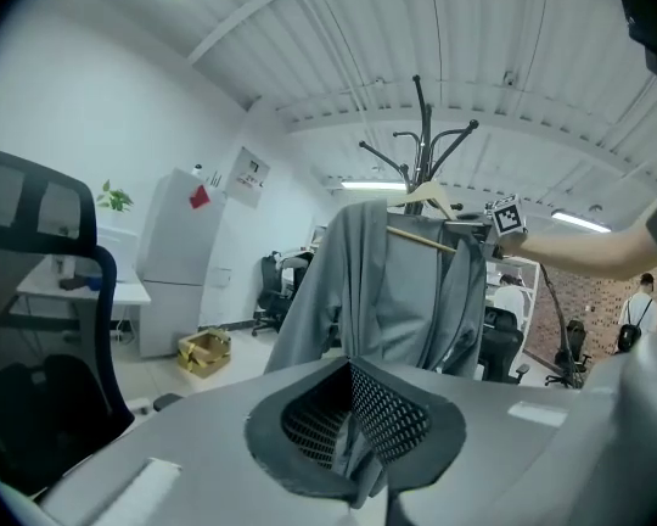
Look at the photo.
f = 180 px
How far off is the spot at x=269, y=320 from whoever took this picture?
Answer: That's 2.557 meters.
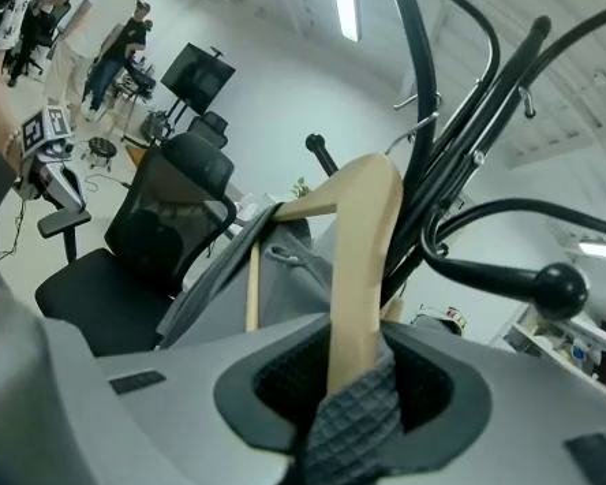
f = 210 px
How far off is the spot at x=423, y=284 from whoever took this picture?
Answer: That's 1.862 meters.
